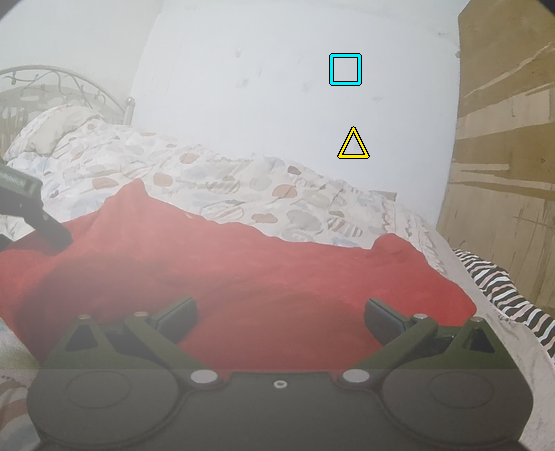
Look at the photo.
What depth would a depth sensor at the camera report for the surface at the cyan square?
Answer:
Close to 4 feet.
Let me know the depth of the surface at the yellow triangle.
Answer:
The surface at the yellow triangle sits about 5 feet away.
